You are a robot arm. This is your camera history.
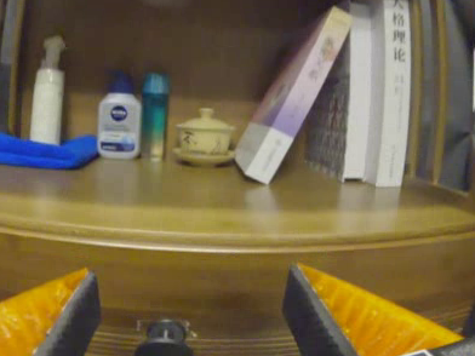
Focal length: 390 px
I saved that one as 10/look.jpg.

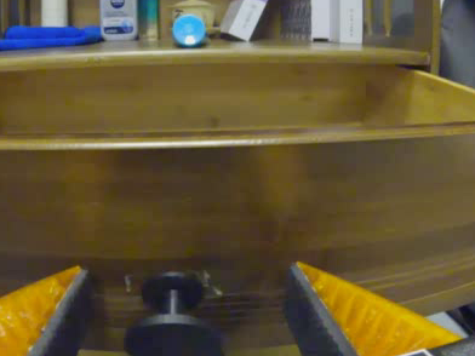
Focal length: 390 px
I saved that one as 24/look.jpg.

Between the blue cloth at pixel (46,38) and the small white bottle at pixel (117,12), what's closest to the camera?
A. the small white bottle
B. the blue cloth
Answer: B
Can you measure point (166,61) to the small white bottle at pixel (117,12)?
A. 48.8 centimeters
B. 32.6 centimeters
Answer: B
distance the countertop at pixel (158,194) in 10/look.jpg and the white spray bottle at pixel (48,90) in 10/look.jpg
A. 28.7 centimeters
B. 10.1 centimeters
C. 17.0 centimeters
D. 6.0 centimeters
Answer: A
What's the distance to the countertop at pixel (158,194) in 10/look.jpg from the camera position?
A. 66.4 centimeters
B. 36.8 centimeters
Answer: B
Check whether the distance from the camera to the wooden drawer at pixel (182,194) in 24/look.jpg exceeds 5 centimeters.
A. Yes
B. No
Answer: A
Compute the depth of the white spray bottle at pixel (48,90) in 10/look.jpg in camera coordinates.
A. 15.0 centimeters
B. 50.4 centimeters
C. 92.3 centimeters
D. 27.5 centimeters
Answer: B
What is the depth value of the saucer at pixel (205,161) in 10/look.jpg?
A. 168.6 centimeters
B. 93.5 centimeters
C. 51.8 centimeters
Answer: C
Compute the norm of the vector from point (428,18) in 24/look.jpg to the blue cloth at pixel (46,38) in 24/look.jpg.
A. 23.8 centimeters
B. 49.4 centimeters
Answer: B
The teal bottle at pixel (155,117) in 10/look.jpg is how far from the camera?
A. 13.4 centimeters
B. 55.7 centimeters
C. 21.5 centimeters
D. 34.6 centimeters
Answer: B
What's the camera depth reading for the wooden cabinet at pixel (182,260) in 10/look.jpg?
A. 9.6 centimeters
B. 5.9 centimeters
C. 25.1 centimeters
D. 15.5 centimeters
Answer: C
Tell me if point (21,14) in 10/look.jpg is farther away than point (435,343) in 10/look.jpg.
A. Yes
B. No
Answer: A
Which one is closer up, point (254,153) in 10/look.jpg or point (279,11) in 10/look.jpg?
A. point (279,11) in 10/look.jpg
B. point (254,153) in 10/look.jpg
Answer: B
